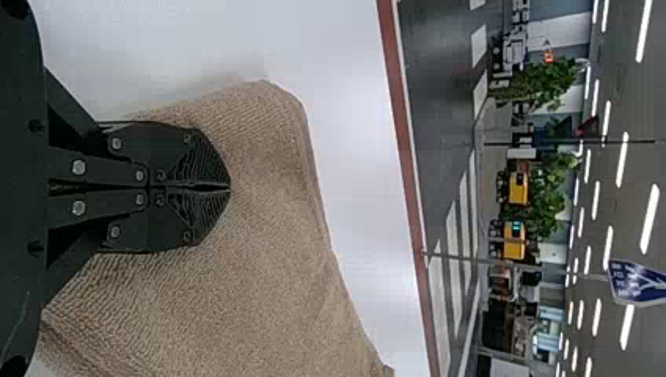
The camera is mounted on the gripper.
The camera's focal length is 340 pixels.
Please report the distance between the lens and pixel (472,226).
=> 5069 millimeters
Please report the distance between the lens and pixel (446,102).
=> 3594 millimeters
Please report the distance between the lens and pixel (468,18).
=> 4236 millimeters
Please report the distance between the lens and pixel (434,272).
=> 3494 millimeters
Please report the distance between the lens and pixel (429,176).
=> 3244 millimeters
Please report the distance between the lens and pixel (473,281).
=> 5419 millimeters
